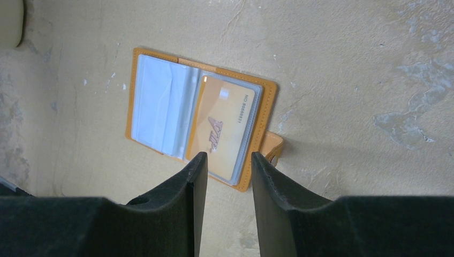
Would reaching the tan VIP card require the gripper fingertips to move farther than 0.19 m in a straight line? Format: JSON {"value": false}
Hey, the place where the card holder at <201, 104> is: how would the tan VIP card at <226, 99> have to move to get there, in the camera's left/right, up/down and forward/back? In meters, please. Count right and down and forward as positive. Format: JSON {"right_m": -0.024, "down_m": 0.003, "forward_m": 0.012}
